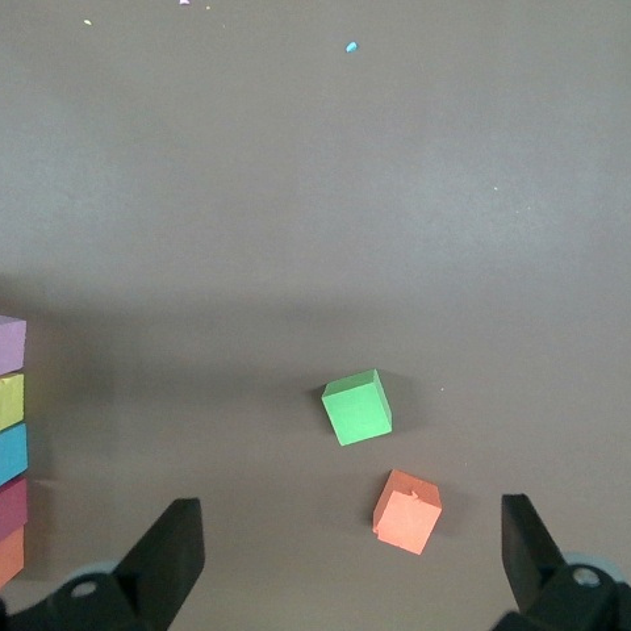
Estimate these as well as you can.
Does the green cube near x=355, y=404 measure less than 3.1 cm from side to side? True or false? false
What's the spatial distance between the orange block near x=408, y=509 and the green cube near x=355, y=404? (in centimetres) 13.5 cm
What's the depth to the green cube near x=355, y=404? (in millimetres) 550 mm
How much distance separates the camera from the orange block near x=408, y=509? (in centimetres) 56.7 cm
